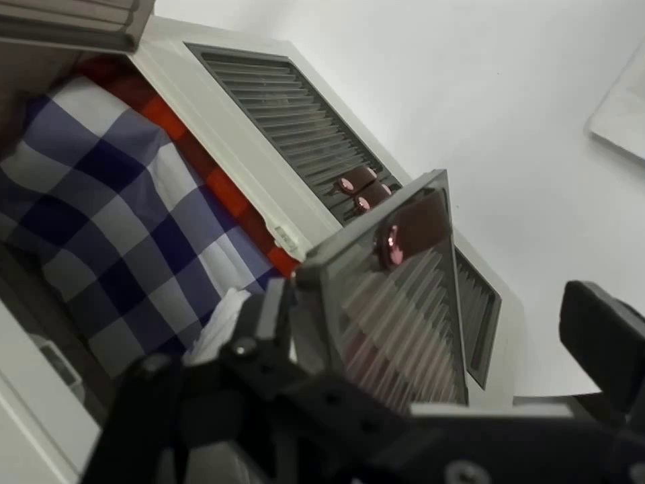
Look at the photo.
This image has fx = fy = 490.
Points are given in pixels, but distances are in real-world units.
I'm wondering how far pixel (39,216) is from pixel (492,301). 46.9 centimeters
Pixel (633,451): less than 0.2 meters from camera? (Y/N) Y
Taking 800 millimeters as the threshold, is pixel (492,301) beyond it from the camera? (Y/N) N
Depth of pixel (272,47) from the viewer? 60.5 centimeters
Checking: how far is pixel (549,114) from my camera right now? 55.9 centimeters
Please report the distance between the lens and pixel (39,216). 43.9 centimeters
